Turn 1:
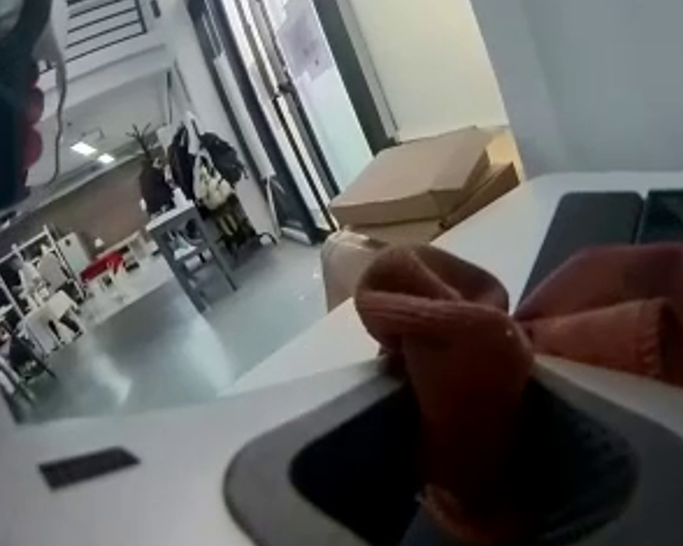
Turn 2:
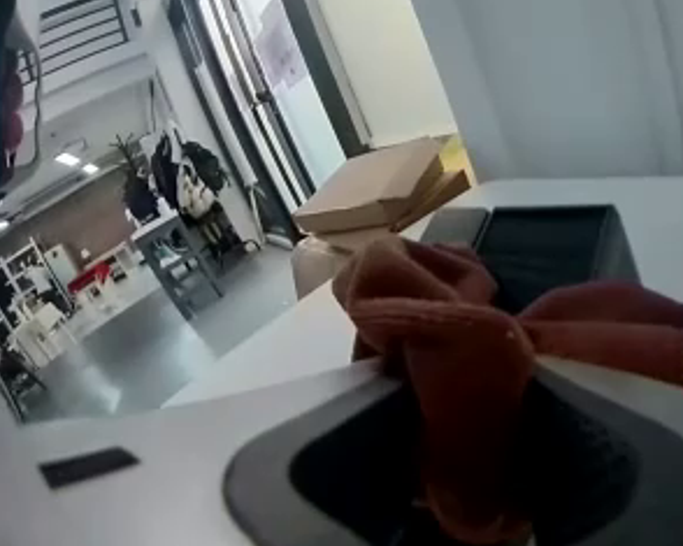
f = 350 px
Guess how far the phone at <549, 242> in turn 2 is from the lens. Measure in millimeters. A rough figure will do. 138
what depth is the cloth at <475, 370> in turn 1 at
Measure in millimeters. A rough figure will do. 88
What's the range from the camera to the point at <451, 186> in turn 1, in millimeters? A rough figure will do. 456
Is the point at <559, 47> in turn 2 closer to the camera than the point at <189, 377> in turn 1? yes
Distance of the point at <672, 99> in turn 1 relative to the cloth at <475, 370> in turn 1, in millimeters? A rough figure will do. 461
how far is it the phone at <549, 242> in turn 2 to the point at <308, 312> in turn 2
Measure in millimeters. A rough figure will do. 334
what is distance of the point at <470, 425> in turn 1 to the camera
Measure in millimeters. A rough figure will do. 92
